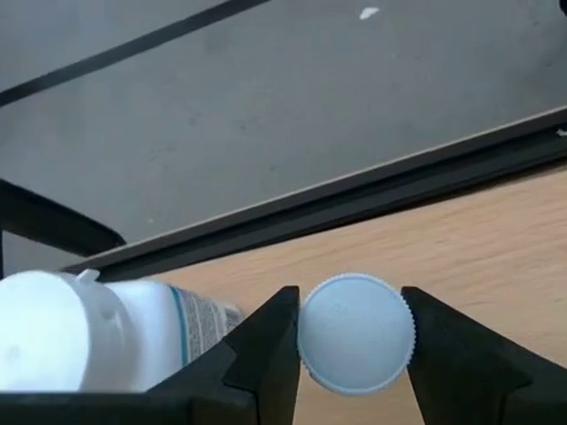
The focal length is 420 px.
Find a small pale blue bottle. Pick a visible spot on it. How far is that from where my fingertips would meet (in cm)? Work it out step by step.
Where the fingertips would meet: pixel (348, 310), depth ≈ 11.0 cm
Small pale blue bottle: pixel (354, 332), depth ≈ 9.0 cm
Ahead = object depth − fingertip depth = 9.0 − 11.0 = -2.0 cm
Right of the fingertips ≈ 0.0 cm
Down from the fingertips ≈ 0.1 cm
Straight-line distance = √(ahead² + right² + down²) = √((-2.0)² + 0.0² + 0.1²) = 2.0 cm
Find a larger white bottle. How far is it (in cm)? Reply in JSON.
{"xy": [62, 339], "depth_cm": 8.8}
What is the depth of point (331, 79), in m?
1.224
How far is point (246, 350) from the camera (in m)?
0.071
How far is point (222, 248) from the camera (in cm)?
18.6
